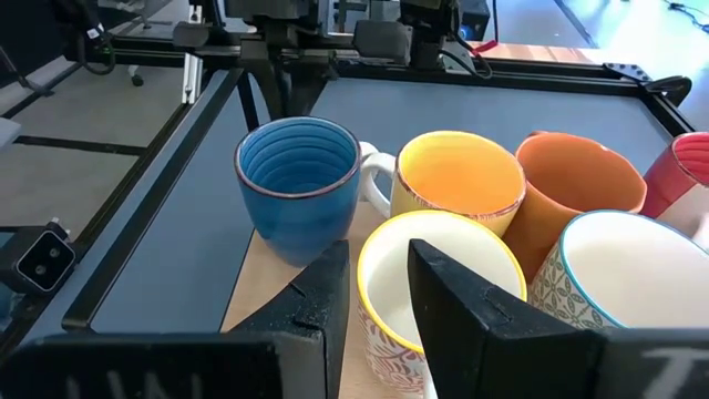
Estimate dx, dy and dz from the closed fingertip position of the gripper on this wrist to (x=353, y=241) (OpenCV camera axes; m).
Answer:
(-0.009, 0.022, 0.220)

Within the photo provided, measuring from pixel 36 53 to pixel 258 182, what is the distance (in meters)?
2.56

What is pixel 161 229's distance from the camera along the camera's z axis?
0.38 m

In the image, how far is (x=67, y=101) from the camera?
6.101ft

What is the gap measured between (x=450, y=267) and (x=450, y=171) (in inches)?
8.01

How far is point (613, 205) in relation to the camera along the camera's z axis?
0.840ft

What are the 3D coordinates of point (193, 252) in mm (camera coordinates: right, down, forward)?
(-160, 56, 362)

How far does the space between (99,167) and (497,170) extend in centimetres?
170.9

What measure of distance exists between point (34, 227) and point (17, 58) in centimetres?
234.7

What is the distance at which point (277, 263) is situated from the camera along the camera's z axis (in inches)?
12.22

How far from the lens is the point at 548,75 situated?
588mm

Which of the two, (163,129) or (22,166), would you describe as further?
(22,166)

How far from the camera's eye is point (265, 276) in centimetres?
30.1

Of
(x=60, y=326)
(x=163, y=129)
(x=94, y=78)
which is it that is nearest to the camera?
(x=60, y=326)

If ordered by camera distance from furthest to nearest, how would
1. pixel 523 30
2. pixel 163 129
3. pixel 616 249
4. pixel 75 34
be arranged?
pixel 523 30
pixel 75 34
pixel 163 129
pixel 616 249

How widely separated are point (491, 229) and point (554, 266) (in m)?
0.04

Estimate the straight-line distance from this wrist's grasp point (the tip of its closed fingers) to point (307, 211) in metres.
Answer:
0.12

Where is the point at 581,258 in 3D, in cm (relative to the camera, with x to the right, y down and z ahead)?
(13.6, 3.7, 21.4)

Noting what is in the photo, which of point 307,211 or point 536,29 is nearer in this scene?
point 307,211

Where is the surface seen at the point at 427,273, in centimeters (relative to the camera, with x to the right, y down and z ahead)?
(1.8, 1.9, 8.8)

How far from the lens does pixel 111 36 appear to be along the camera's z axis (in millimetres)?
614

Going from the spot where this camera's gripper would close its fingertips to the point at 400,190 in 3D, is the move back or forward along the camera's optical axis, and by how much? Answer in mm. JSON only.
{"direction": "forward", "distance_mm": 127}

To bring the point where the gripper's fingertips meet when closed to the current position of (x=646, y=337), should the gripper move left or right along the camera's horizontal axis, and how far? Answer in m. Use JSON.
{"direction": "right", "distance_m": 0.020}

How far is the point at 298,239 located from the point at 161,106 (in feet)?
6.25

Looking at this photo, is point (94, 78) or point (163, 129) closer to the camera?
point (163, 129)

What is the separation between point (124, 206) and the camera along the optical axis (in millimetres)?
400

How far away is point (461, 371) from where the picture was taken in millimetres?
71
